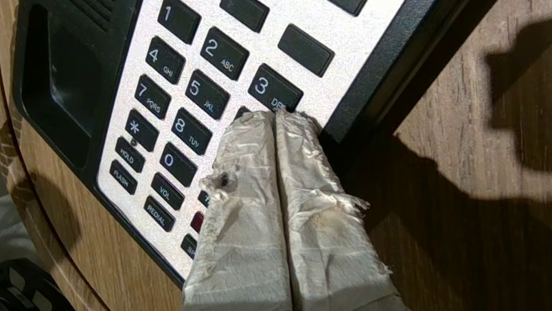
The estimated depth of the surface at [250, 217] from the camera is 0.085m.
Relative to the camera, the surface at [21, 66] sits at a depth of 0.194m.
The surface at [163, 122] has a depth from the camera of 0.151m.
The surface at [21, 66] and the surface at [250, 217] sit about 0.166m from each other.
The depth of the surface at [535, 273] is 0.141m.
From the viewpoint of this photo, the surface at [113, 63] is 0.155m away.
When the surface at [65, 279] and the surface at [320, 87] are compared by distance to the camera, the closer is the surface at [320, 87].
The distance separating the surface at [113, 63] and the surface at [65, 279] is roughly 0.169m.
